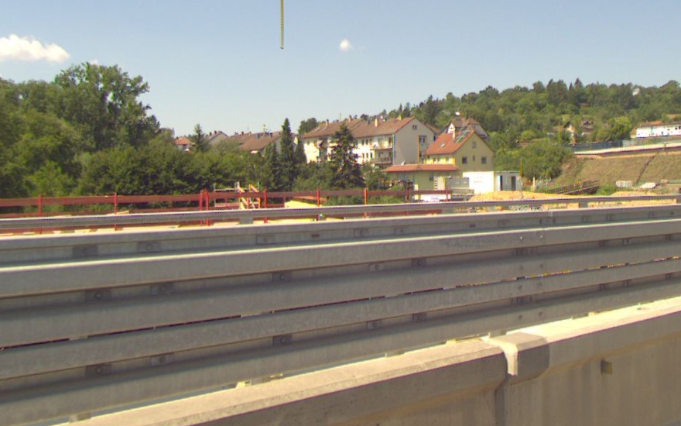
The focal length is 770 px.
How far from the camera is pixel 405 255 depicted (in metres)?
4.60

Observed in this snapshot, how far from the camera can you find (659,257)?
6290 mm

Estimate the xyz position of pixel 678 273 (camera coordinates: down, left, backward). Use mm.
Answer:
(489, -2912, -6606)

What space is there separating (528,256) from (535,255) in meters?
0.09

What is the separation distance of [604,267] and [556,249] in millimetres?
531

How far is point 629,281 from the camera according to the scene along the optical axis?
6118 mm

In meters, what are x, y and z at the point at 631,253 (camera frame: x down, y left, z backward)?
(0.30, -2.28, -6.01)

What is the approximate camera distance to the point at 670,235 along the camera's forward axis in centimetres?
649

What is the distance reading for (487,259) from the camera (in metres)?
5.00

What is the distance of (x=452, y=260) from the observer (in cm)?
484

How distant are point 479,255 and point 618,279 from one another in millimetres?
1589

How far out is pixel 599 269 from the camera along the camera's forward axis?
5.74m

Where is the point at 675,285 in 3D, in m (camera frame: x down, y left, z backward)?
(0.58, -2.82, -6.44)

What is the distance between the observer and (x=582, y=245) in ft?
18.8

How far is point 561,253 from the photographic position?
5464mm
